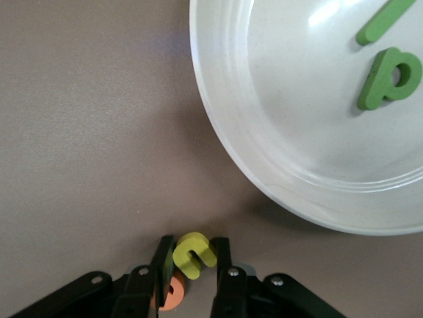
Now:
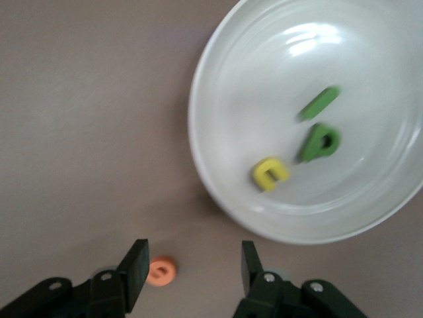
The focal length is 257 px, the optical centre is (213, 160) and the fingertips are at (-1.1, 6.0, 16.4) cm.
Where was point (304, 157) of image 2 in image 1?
[367, 103]
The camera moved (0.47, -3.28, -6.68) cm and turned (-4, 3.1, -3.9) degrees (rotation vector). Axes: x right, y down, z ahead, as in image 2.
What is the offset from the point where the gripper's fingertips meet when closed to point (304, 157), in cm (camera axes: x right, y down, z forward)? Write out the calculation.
Same point in image 1: (367, 103)
Lens distortion: small
With the camera's turn undone = (367, 103) rotated by (4, -3.1, 3.9) degrees = (355, 96)
Shift in y = 96 − 157 = -61 px
Pixels from centre = 96 − 160 = -64 px
Depth = (focal length × move down − pixels from centre × move ahead) ÷ shift = (257 × (-3.28) − (-64) × (-6.68)) ÷ (-61) = (-842.96 − 427.52) ÷ (-61) = -1270.48 ÷ (-61) = 20.8 cm
Right of the camera = (x − centre x) × depth ÷ focal length = (304 − 213) × 20.8 ÷ 257 = 7.4 cm
Down from the camera = (y − centre y) × depth ÷ focal length = (157 − 160) × 20.8 ÷ 257 = -0.2 cm
Offset = (right, down, depth) − fingertips = (7.4, -0.2, 20.8) − (-1.1, 6.0, 16.4) = (8.5, -6.2, 4.4) cm
If I closed now, would that point be between the fingertips? no
